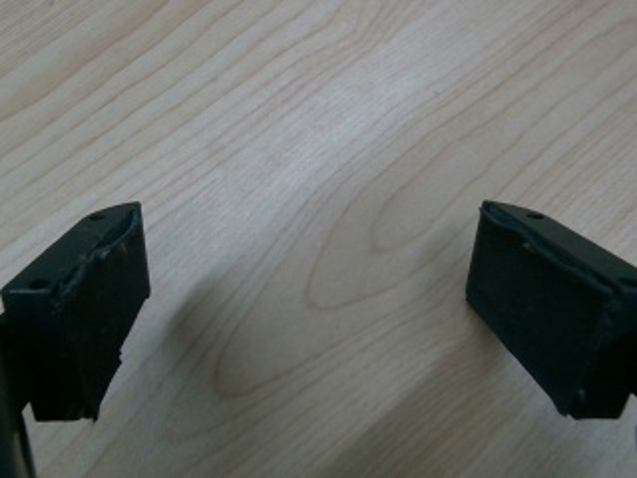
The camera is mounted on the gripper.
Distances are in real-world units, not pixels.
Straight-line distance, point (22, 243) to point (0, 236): 8 mm.
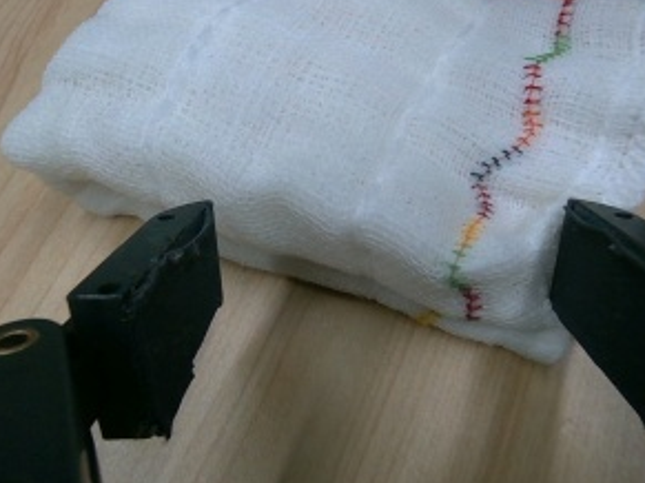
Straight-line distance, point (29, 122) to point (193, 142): 45 mm.
